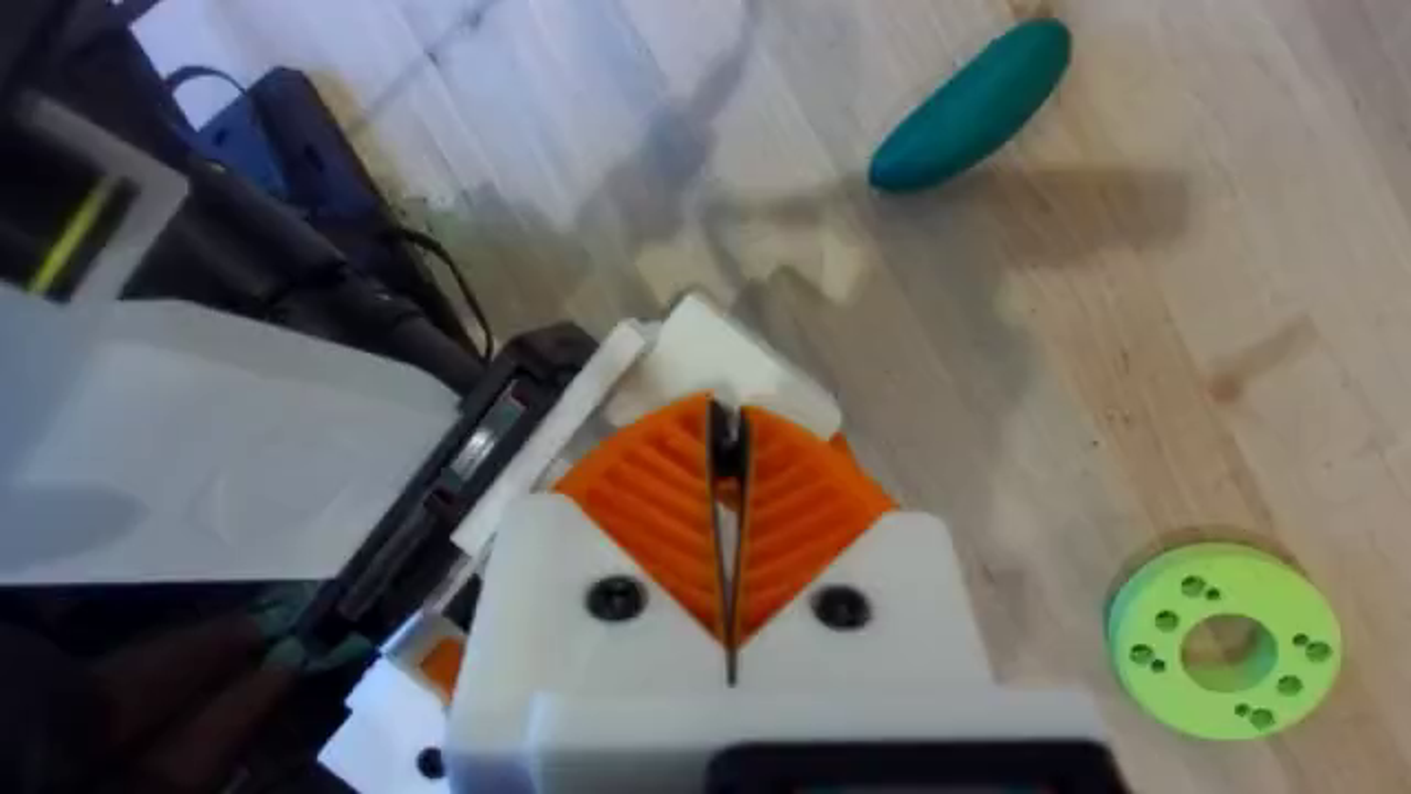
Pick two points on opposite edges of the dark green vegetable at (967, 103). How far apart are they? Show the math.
True size ≈ 3.3 cm
Edge pixels: (947, 80), (1003, 143)
Size in the image = √((1003 - 947)² + (143 - 80)²) = 84 px
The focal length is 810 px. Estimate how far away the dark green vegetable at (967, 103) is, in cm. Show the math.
Distance = focal length × true size / size in the image = 810 × 3.3 / 84 = 31.8 cm
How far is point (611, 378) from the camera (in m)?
0.191
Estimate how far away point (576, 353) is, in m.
0.203
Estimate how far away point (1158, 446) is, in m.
0.354
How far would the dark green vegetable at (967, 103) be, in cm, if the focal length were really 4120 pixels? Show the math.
Distance = focal length × true size / size in the image = 4120 × 3.3 / 84 = 161.9 cm
